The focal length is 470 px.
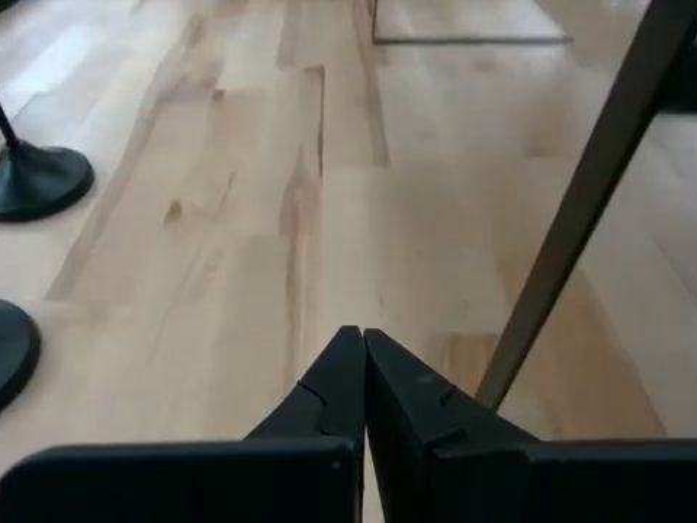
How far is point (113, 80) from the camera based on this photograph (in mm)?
444

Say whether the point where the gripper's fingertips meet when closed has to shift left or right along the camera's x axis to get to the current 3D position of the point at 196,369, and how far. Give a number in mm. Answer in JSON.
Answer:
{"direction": "left", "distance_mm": 74}

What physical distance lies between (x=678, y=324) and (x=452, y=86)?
288 mm

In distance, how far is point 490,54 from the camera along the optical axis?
1.631 ft

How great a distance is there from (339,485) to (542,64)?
0.527m

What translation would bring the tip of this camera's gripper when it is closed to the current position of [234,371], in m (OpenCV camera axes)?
(-0.057, 0.030, 0.103)

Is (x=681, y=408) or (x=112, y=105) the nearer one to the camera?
(x=681, y=408)

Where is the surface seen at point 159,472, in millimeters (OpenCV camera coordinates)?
(-15, 16, 35)

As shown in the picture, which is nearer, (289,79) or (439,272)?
(439,272)

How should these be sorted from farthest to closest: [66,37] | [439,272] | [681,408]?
[66,37] > [439,272] > [681,408]

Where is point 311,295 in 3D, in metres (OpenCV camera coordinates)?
(-0.020, 0.018, 0.247)

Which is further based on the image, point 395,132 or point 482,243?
point 395,132

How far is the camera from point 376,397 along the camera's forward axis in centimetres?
8.8

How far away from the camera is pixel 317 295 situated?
0.248 metres

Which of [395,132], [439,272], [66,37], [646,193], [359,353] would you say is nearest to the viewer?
[359,353]

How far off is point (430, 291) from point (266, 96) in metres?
0.266

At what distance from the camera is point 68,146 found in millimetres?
348

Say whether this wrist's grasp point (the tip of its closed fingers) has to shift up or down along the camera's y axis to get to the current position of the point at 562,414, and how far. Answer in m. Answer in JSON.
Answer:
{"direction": "down", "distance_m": 0.045}

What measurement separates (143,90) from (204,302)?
284 millimetres

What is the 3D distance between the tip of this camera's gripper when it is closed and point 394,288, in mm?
146

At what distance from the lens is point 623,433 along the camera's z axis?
0.641ft

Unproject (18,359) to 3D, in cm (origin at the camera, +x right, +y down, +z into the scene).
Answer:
(-14.7, 4.4, 20.0)

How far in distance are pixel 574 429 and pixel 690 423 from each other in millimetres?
47

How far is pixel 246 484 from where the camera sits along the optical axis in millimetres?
36

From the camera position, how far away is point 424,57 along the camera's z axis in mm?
490

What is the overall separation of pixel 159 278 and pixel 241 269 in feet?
0.149

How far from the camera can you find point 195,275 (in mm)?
255
